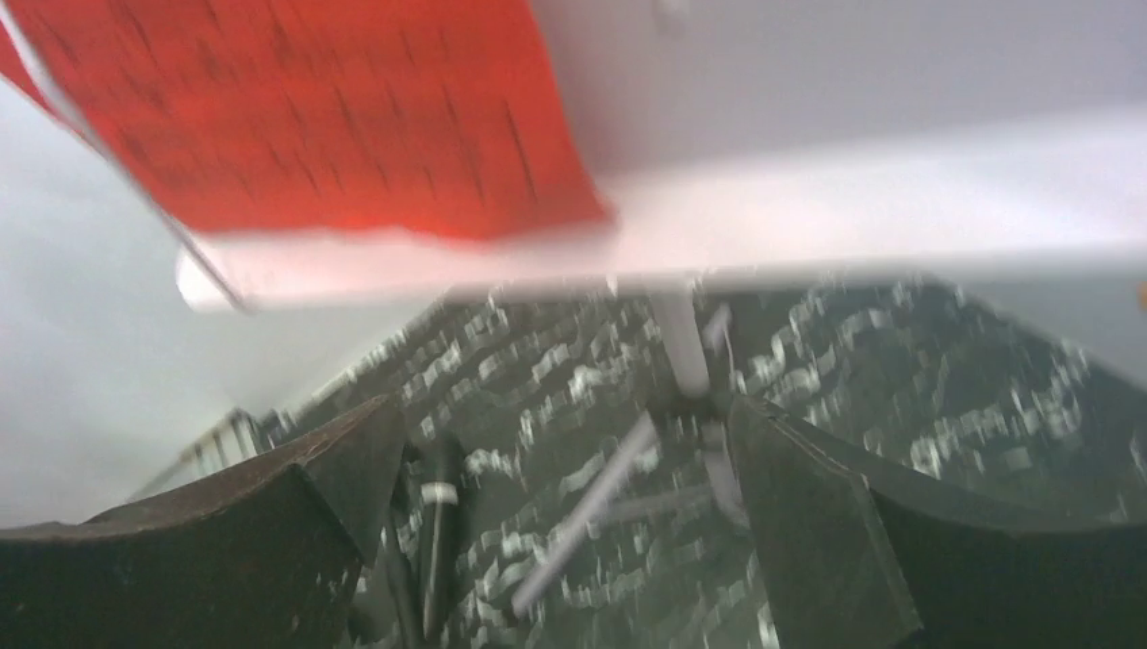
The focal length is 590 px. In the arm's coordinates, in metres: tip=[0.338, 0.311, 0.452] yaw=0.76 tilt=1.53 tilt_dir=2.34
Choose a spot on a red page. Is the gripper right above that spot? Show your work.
Red page: pixel (292, 114)
Where the gripper would land: below the picture
Offset right in the picture ≈ -0.065 m
Offset up in the picture ≈ 0.077 m
Picture right, in the arm's axes = (cos(yaw), sin(yaw)) = (cos(0.76), sin(0.76)) = (0.725, 0.689)
Picture up, in the arm's axes = (-sin(yaw), cos(yaw)) = (-0.689, 0.725)
Move = offset right · picture right + offset up · picture up = -0.065 · (0.725, 0.689) + 0.077 · (-0.689, 0.725) = (-0.100, 0.011) m
New position = tip + move = (0.338, 0.311) + (-0.100, 0.011) = (0.238, 0.322) m
Length of the move = √((-0.100)² + 0.011²) = 0.101 m
Lined up (within 0.02 m)? 0.101 ≥ 0.02, so no
